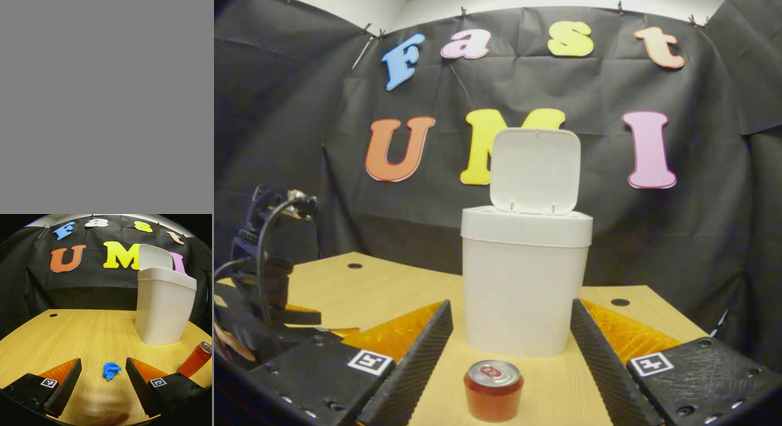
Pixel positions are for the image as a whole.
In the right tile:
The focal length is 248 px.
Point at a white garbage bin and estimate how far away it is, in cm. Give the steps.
Location: (524, 281)
Opposite edges: (463, 242), (591, 242)
Size in the image = 591 − 463 = 128 px
Physical size ≈ 18.9 cm
Distance = focal length × physical size ÷ size in the image = 248 × 18.9 ÷ 128 = 36.6 cm
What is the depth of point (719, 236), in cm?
64.4
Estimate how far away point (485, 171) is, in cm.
83.4
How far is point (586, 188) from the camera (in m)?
0.77
